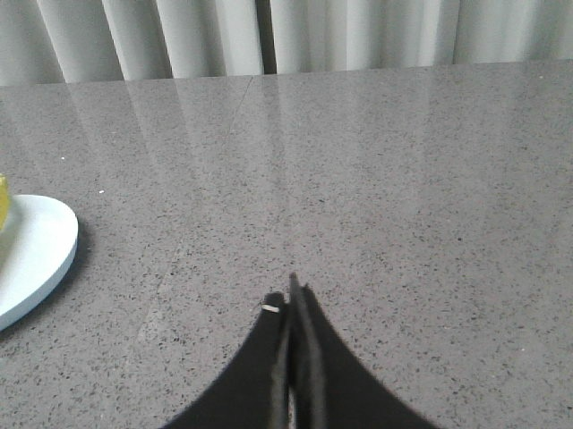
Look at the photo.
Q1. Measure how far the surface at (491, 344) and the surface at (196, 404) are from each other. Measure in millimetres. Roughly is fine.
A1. The distance is about 258 millimetres.

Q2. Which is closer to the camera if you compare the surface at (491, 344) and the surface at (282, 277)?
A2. The surface at (491, 344), by the look of it.

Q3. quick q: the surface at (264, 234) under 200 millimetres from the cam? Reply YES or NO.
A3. NO

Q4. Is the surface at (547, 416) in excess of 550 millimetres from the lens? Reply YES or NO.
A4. NO

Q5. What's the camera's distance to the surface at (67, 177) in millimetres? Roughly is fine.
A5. It's 496 millimetres away.

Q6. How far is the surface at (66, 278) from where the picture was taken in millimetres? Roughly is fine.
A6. 359 millimetres or so.

